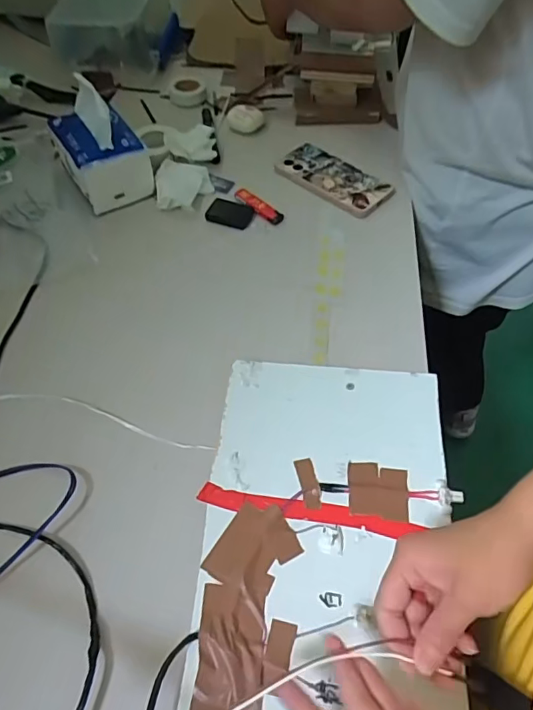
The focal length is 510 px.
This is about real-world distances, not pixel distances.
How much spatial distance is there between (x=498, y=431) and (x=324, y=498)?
6.500ft

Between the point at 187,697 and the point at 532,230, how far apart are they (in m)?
0.67

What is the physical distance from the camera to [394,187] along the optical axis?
0.70 metres

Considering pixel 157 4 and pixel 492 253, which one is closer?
pixel 492 253

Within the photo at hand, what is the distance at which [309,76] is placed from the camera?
2.604ft

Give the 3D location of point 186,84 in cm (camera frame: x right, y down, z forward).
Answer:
(-12.7, -43.3, 85.7)

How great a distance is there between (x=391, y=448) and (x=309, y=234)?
0.31 meters

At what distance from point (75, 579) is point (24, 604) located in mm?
41

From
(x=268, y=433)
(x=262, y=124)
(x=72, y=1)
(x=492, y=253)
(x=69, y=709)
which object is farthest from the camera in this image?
(x=72, y=1)

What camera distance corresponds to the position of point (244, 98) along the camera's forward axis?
852mm

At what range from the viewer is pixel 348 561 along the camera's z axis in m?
0.40

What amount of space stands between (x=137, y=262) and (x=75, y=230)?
0.316 ft

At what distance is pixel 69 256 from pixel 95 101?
0.611 feet

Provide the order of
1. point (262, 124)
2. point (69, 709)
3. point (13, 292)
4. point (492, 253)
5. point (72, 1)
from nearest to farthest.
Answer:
point (69, 709) < point (13, 292) < point (492, 253) < point (262, 124) < point (72, 1)

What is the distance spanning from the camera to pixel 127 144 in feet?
2.20

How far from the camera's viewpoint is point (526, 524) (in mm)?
318

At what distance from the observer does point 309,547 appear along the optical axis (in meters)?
0.41

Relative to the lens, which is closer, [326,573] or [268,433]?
[326,573]

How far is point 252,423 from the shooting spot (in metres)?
0.48

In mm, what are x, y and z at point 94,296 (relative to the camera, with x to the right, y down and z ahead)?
(-208, -69, 633)

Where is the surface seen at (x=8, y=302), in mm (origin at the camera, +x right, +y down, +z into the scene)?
(-301, -60, 613)

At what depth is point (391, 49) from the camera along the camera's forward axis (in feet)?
2.67

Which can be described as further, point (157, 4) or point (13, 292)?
point (157, 4)
